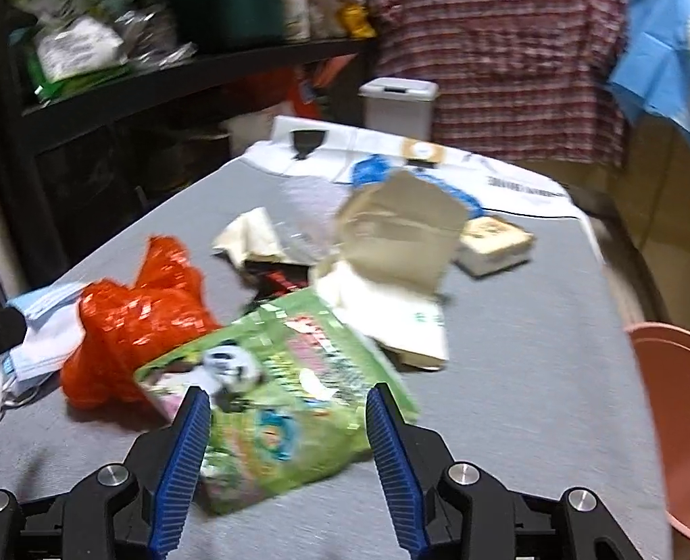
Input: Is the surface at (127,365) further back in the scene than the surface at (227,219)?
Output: no
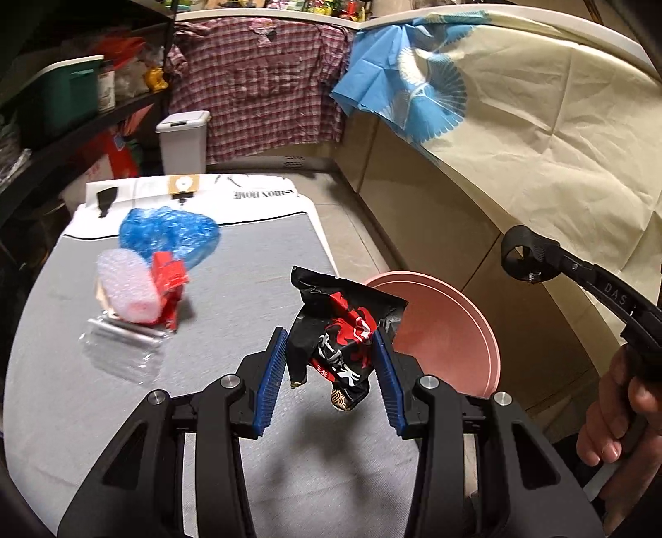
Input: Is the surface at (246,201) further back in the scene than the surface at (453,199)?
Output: no
